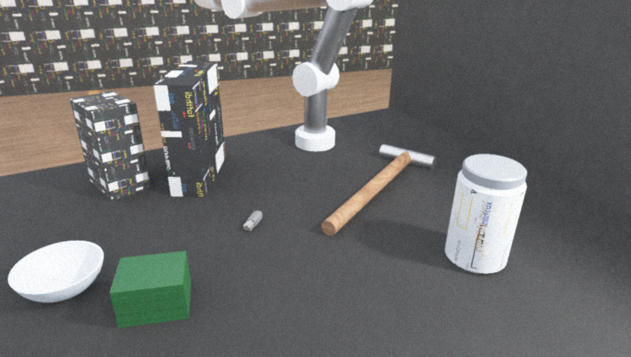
**From where this photo was taken, how far away is the jar at (485, 213)?**
53.9 cm

**Please determine whether pixel (93, 82) is closer to the camera than the box at (191, 126). Yes or no?**
No

**How far is the bowl at (56, 271) from where the picture was taken?**
56.9 cm

**Distance of pixel (490, 229) from the lens?**
54.7 cm

**Need depth of pixel (205, 13) from the camera.**
352.4 cm

**Work out whether pixel (629, 214) or pixel (40, 257) is the more distant one.**
Pixel (629, 214)

**Camera distance of pixel (158, 320)?**
49.9 cm

**Find the depth of pixel (535, 302).**
53.9 cm

